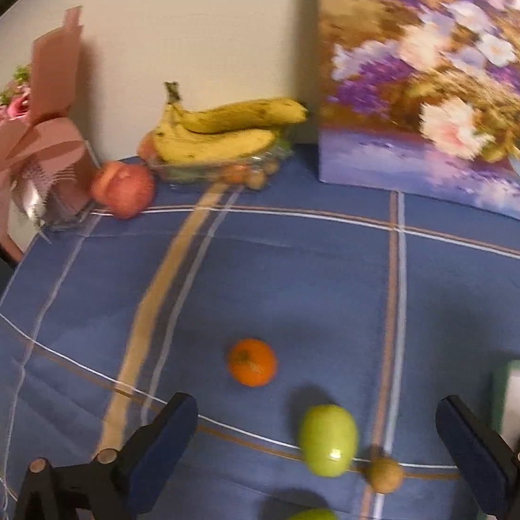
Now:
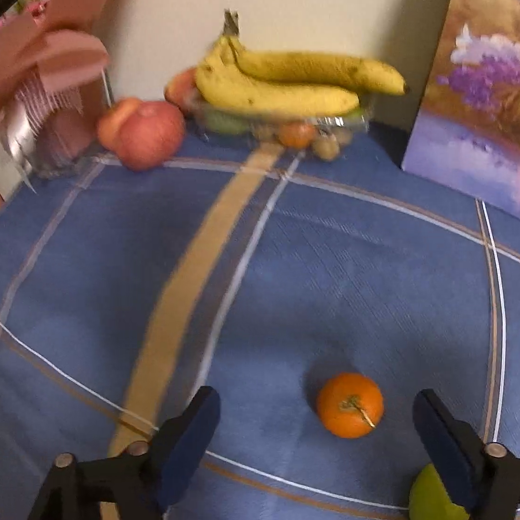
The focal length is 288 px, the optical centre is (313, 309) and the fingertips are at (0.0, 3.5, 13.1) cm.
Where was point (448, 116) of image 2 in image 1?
[346, 128]
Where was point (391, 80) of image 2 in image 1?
[292, 112]
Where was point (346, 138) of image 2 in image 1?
[274, 167]
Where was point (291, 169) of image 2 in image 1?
[230, 201]
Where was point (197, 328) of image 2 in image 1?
[161, 325]
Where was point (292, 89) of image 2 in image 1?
[221, 139]
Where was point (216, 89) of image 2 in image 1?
[167, 150]
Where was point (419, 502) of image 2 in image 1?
[307, 441]
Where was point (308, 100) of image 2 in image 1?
[232, 146]
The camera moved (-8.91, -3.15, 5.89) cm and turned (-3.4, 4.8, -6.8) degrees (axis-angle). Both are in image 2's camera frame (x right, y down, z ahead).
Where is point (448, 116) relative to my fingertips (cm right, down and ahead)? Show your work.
Same point in image 1: (346, 128)
Lens distortion: too large to triangulate
Depth ≈ 20.3 cm
Right of the camera ≈ 12.7 cm
Down from the camera ≈ -18.2 cm
From the fingertips = (right, down, depth) - fingertips = (12.7, -18.2, 20.3) - (0.0, 3.5, 13.1) = (12.7, -21.7, 7.2) cm
If I closed now, would that point be between the fingertips? no
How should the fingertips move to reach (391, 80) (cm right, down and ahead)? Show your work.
Same point in image 1: (292, 112)
Lens distortion: too large to triangulate
Depth ≈ 19.2 cm
Right of the camera ≈ 7.1 cm
Down from the camera ≈ -20.7 cm
From the fingertips = (right, down, depth) - fingertips = (7.1, -20.7, 19.2) - (0.0, 3.5, 13.1) = (7.1, -24.2, 6.1) cm
If I closed now, would that point be between the fingertips? no
